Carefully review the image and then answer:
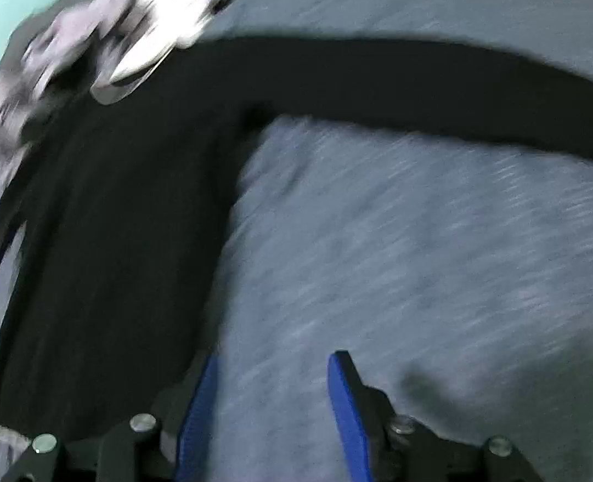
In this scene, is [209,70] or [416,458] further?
[209,70]

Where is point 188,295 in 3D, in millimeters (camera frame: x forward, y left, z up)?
(247, 83, -41)

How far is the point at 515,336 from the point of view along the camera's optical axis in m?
0.153

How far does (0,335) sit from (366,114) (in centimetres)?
54.7

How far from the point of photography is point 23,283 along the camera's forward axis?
362 millimetres

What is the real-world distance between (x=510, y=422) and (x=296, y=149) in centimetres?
25.5

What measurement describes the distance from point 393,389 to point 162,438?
139 millimetres

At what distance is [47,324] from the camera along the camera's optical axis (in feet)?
1.012

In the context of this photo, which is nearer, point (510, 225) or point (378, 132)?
point (510, 225)

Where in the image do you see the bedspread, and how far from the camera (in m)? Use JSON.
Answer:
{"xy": [464, 282], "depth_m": 0.181}

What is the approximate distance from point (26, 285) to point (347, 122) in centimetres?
45.6

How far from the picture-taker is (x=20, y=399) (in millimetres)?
278

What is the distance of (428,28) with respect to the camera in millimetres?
294

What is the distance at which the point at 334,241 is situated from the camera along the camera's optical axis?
0.231 metres

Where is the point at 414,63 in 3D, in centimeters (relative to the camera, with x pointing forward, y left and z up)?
(25.7, -10.6, 15.9)

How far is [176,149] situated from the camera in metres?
0.328

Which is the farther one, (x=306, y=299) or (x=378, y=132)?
(x=378, y=132)

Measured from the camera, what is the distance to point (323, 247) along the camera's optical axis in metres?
0.232
